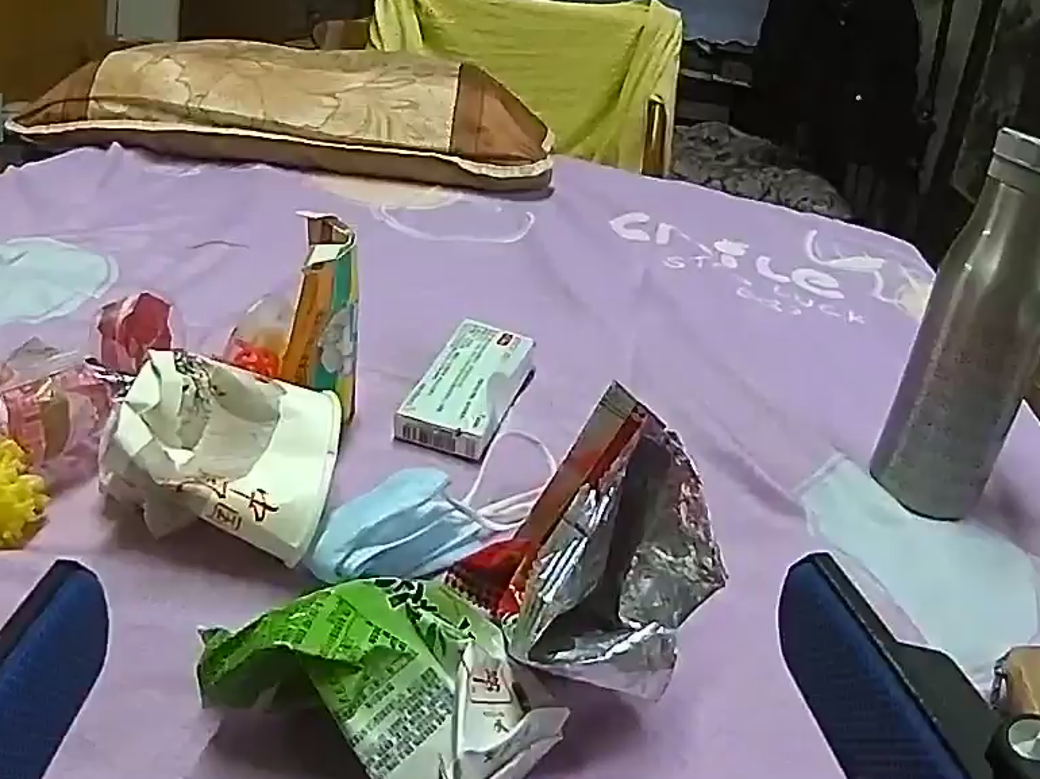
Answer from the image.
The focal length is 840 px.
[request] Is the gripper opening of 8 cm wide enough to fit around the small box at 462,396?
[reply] yes
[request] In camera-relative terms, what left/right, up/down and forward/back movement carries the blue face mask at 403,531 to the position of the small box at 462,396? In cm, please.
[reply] 2.4 cm right; 4.3 cm up; 11.1 cm forward
